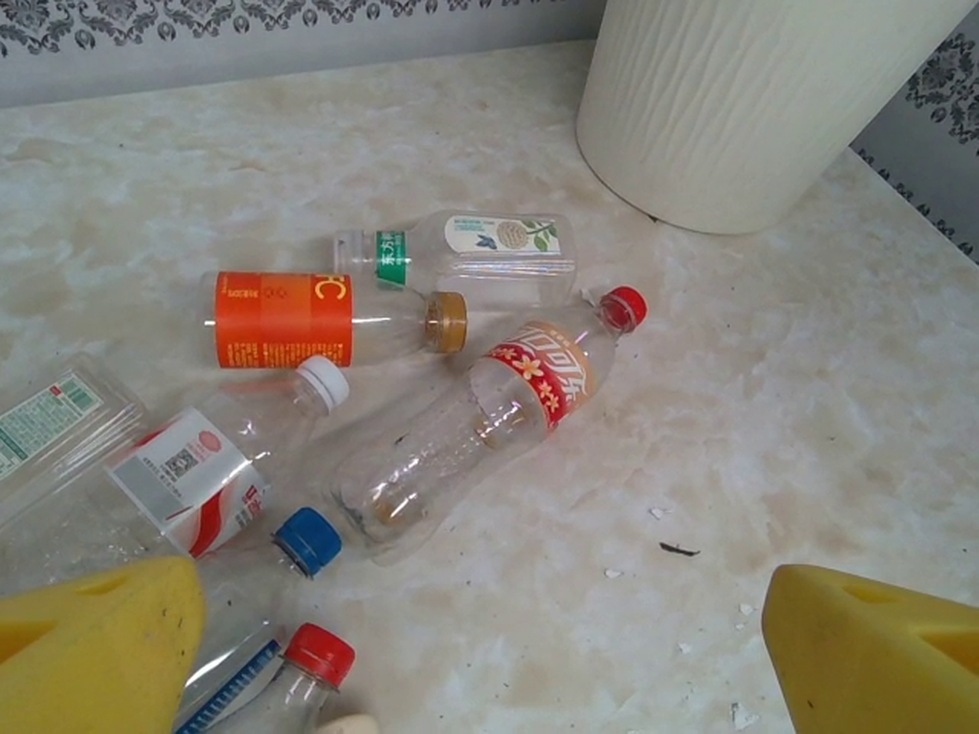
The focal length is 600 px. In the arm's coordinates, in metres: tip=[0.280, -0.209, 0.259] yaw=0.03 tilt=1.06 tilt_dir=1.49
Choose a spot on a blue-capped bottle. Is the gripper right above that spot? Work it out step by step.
Blue-capped bottle: pixel (306, 539)
Going straight down, the gripper lands at: (387, 718)
Gap right in the picture ≈ -0.049 m
Gap up in the picture ≈ 0.072 m
Picture right, in the arm's axes = (cos(yaw), sin(yaw)) = (cos(0.03), sin(0.03)) = (1.000, 0.030)
Picture up, in the arm's axes = (-sin(yaw), cos(yaw)) = (-0.030, 1.000)
Move = gap right × picture right + gap up × picture up = -0.049 × (1.000, 0.030) + 0.072 × (-0.030, 1.000) = (-0.051, 0.071) m
Goal = tip + move = (0.280, -0.209) + (-0.051, 0.071) = (0.229, -0.138) m
Distance to move = √((-0.051)² + 0.071²) = 0.087 m
Lined up (within 0.02 m)? 0.087 ≥ 0.02, so no
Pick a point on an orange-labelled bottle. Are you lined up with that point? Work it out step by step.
Orange-labelled bottle: pixel (283, 318)
Going straight down, the gripper lands at: (387, 718)
Gap right in the picture ≈ -0.080 m
Gap up in the picture ≈ 0.191 m
Picture right, in the arm's axes = (cos(yaw), sin(yaw)) = (cos(0.03), sin(0.03)) = (1.000, 0.030)
Picture up, in the arm's axes = (-sin(yaw), cos(yaw)) = (-0.030, 1.000)
Move = gap right × picture right + gap up × picture up = -0.080 × (1.000, 0.030) + 0.191 × (-0.030, 1.000) = (-0.086, 0.189) m
Goal = tip + move = (0.280, -0.209) + (-0.086, 0.189) = (0.194, -0.020) m
Distance to move = √((-0.086)² + 0.189²) = 0.208 m
Lined up (within 0.02 m)? 0.208 ≥ 0.02, so no
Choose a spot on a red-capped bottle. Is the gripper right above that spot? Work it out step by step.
Red-capped bottle: pixel (497, 413)
Going straight down, the gripper lands at: (387, 718)
Gap right in the picture ≈ 0.045 m
Gap up in the picture ≈ 0.149 m
Picture right, in the arm's axes = (cos(yaw), sin(yaw)) = (cos(0.03), sin(0.03)) = (1.000, 0.030)
Picture up, in the arm's axes = (-sin(yaw), cos(yaw)) = (-0.030, 1.000)
Move = gap right × picture right + gap up × picture up = 0.045 × (1.000, 0.030) + 0.149 × (-0.030, 1.000) = (0.041, 0.150) m
Goal = tip + move = (0.280, -0.209) + (0.041, 0.150) = (0.321, -0.059) m
Distance to move = √(0.041² + 0.150²) = 0.156 m
Lined up (within 0.02 m)? 0.156 ≥ 0.02, so no
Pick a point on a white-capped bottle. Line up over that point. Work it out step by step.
White-capped bottle: pixel (207, 467)
Going straight down, the gripper lands at: (387, 718)
Gap right in the picture ≈ -0.098 m
Gap up in the picture ≈ 0.097 m
Picture right, in the arm's axes = (cos(yaw), sin(yaw)) = (cos(0.03), sin(0.03)) = (1.000, 0.030)
Picture up, in the arm's axes = (-sin(yaw), cos(yaw)) = (-0.030, 1.000)
Move = gap right × picture right + gap up × picture up = -0.098 × (1.000, 0.030) + 0.097 × (-0.030, 1.000) = (-0.101, 0.094) m
Goal = tip + move = (0.280, -0.209) + (-0.101, 0.094) = (0.179, -0.115) m
Distance to move = √((-0.101)² + 0.094²) = 0.138 m
Lined up before moving (within 0.02 m)? 0.138 ≥ 0.02, so no
